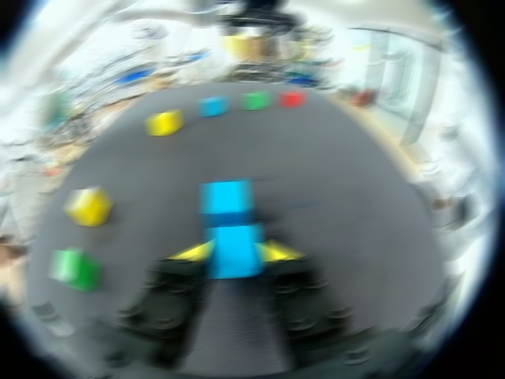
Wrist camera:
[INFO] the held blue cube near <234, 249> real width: 0.028 m
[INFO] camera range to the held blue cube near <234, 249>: 0.094 m
